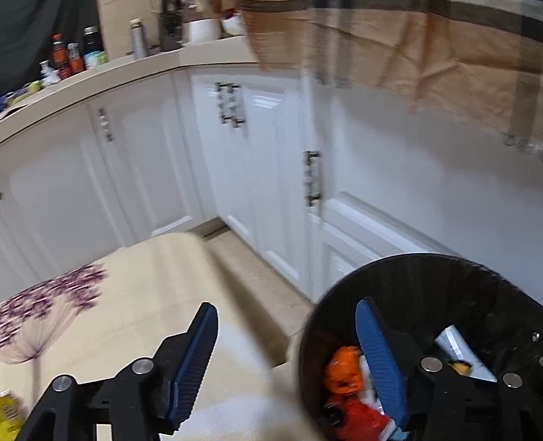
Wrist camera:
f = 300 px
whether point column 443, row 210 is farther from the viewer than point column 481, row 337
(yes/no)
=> yes
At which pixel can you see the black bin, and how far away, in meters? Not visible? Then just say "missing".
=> column 417, row 282, 0.33 m
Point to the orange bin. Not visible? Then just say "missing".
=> missing
